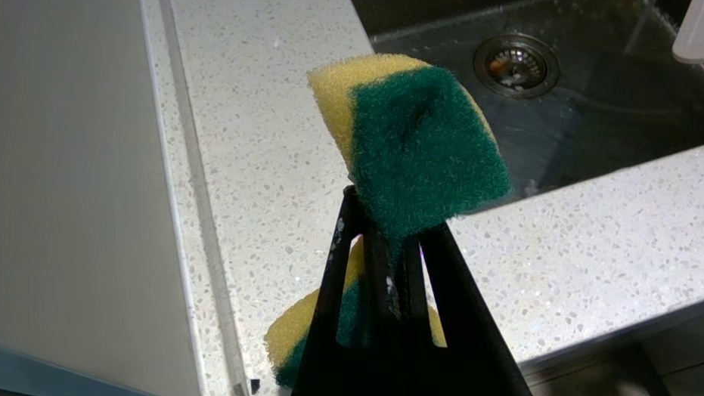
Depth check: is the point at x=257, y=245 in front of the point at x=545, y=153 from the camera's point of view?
yes

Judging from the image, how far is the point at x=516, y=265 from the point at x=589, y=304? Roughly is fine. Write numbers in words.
two inches

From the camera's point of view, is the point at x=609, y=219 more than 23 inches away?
no

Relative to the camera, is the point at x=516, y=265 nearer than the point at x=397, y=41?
yes

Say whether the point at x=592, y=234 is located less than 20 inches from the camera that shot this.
yes

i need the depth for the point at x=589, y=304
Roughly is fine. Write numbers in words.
twelve inches

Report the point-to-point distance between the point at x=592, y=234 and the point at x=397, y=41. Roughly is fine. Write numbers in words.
nineteen inches

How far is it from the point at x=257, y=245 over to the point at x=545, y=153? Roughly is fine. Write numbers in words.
seventeen inches

